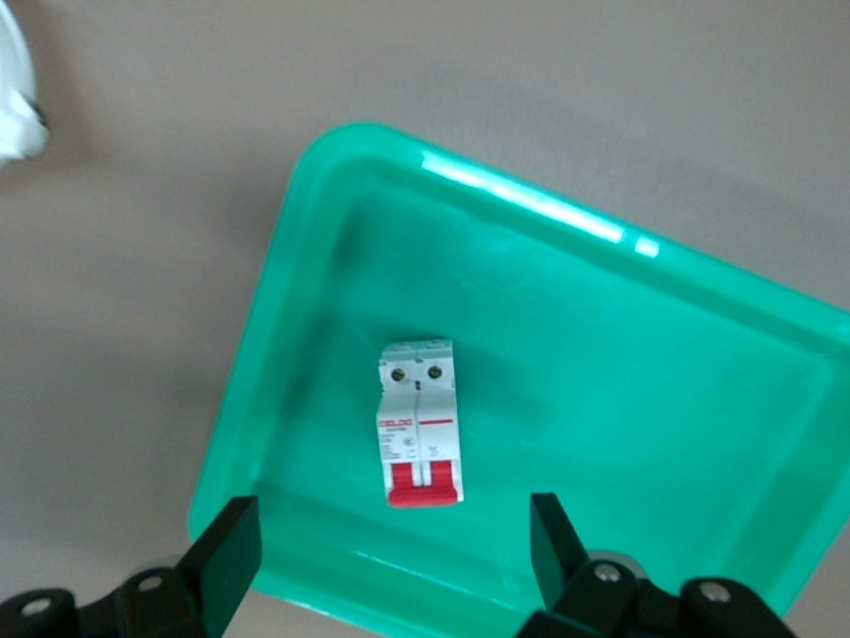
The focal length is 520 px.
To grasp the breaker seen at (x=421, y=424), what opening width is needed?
3.6 cm

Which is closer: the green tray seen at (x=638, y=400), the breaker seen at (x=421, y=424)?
The breaker

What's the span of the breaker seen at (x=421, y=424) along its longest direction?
8.3 cm

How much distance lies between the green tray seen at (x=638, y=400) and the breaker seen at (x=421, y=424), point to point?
13.6 cm

